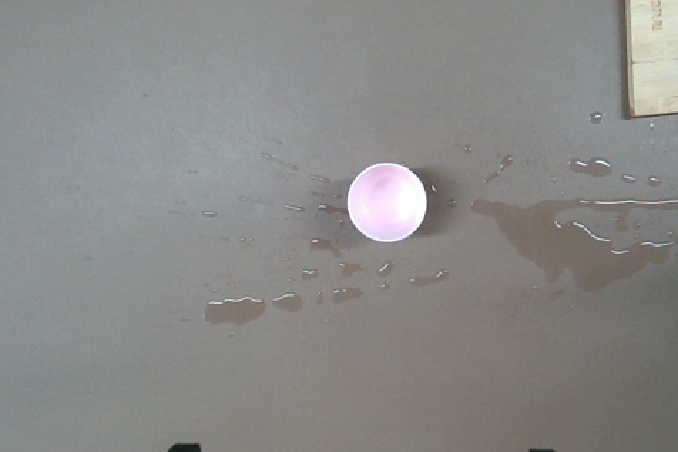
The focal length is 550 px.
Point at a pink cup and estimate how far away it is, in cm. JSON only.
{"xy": [388, 200], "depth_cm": 60.4}
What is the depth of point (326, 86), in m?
0.598
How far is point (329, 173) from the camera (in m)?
0.615
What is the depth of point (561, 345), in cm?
64.8
